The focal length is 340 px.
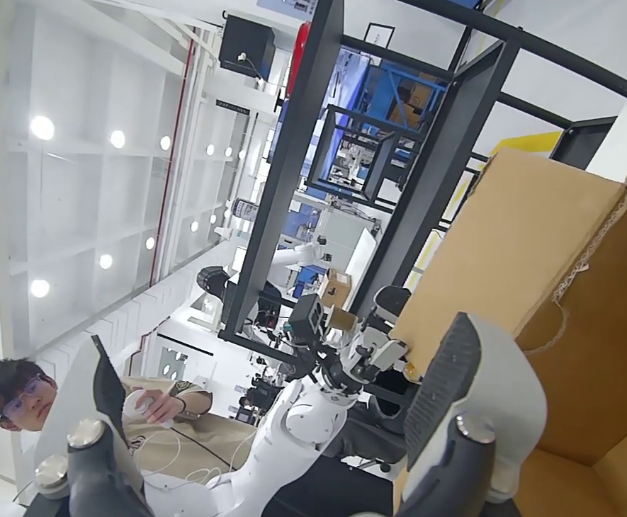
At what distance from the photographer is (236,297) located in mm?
793

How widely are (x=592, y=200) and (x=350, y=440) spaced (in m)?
1.24

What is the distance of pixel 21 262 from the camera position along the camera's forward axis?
11.805 ft

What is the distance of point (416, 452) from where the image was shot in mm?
80

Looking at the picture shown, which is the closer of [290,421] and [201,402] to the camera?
[290,421]

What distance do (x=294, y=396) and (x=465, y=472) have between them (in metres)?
0.50

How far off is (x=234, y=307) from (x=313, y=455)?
0.39 m

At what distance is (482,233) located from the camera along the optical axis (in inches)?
13.21

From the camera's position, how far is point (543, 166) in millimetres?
295

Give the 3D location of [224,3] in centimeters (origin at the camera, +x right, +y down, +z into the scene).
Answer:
(-78.8, -223.5, 313.7)

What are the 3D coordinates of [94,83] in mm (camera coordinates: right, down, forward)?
(-2626, -2096, 4090)

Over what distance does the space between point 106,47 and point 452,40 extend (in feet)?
12.48

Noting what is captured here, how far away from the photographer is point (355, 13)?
3.03 metres

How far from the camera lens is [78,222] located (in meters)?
4.26

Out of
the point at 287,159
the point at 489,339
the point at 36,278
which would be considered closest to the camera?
the point at 489,339

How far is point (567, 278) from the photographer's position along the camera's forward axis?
0.856 feet

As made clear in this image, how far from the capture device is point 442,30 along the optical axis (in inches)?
118.85

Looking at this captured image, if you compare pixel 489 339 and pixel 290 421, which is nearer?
pixel 489 339

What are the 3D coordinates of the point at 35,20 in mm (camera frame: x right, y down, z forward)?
(-2689, -2326, 3205)

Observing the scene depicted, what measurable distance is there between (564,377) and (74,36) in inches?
198.45

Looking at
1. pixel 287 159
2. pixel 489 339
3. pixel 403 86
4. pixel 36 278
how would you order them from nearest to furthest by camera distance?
pixel 489 339 → pixel 287 159 → pixel 403 86 → pixel 36 278

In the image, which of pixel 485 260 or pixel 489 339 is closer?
pixel 489 339

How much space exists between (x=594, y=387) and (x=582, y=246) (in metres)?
0.14
